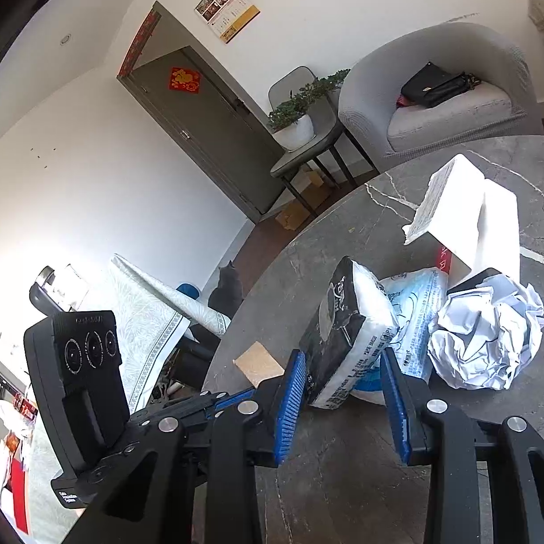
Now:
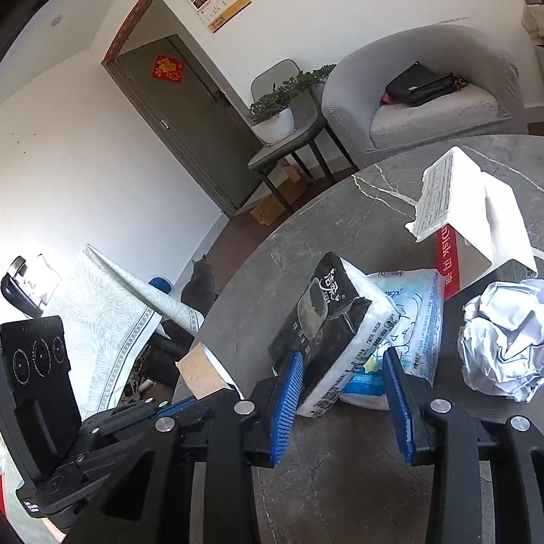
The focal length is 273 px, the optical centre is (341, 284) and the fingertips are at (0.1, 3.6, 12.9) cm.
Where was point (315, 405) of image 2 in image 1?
[328, 401]
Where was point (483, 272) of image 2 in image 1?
[462, 278]
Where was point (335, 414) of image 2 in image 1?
[344, 408]
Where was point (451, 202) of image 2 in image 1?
[435, 212]
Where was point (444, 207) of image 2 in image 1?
[430, 216]
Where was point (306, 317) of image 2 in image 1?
[323, 320]
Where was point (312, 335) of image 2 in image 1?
[325, 339]
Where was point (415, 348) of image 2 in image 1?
[407, 346]
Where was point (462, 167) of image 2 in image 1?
[458, 176]
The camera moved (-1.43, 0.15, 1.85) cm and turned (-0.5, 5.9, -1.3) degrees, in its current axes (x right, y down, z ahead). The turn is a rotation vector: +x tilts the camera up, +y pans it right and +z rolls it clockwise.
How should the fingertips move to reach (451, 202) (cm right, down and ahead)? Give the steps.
Match in image 1: (435, 212)
Lens distortion: significant, but it mostly cancels in the depth
Corrected for the turn = (435, 212) rotated by (0.5, -5.9, 1.3) degrees = (406, 213)
Shift in x = 406 - 451 = -45 px
Pixels from centre = 406 - 341 = 65 px
Depth = (focal length · move right - pixels from centre · move ahead) / shift = (273 · (-1.43) - 65 · 1.85) / (-45) = (-390.39 - 120.25) / (-45) = -510.64 / (-45) = 11.3 cm
Right of the camera ≈ 5.0 cm
Down from the camera ≈ -3.7 cm
Offset = (right, down, depth) - fingertips = (5.0, -3.7, 11.3) - (0.1, 3.6, 12.9) = (4.9, -7.3, -1.6) cm
Would the fingertips close on that exact spot? no
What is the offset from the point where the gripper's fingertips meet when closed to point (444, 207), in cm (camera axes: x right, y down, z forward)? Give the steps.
Match in image 1: (430, 216)
Lens distortion: small
Corrected for the turn = (430, 216) rotated by (0.5, -5.9, 1.3) degrees = (401, 217)
Shift in x = 401 - 444 = -43 px
Pixels from centre = 401 - 341 = 60 px
Depth = (focal length · move right - pixels from centre · move ahead) / shift = (273 · (-1.43) - 60 · 1.85) / (-43) = (-390.39 - 111) / (-43) = -501.39 / (-43) = 11.7 cm
Right of the camera ≈ 4.8 cm
Down from the camera ≈ -3.6 cm
Offset = (right, down, depth) - fingertips = (4.8, -3.6, 11.7) - (0.1, 3.6, 12.9) = (4.7, -7.2, -1.2) cm
Would the fingertips close on that exact spot? no
